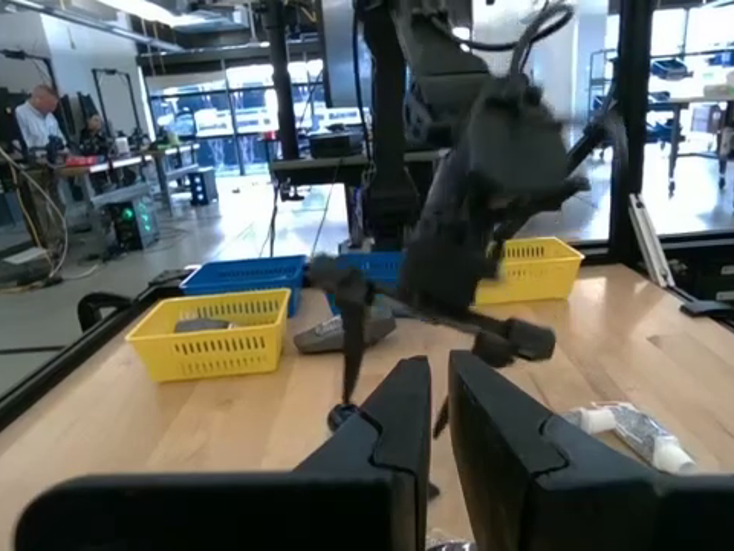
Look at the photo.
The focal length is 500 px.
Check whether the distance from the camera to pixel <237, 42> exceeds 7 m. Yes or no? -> No
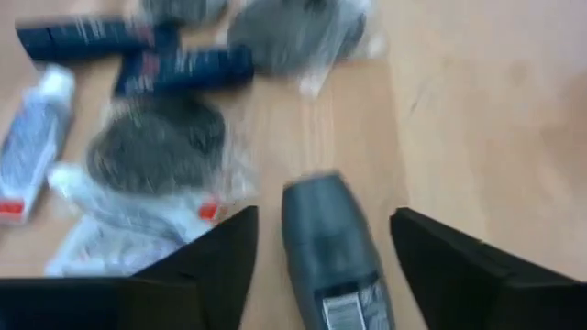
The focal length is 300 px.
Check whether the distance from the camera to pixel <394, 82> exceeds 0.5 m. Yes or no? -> No
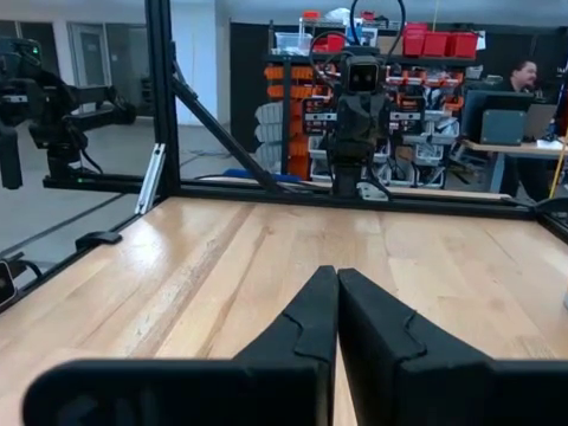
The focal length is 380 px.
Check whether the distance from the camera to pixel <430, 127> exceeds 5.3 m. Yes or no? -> No
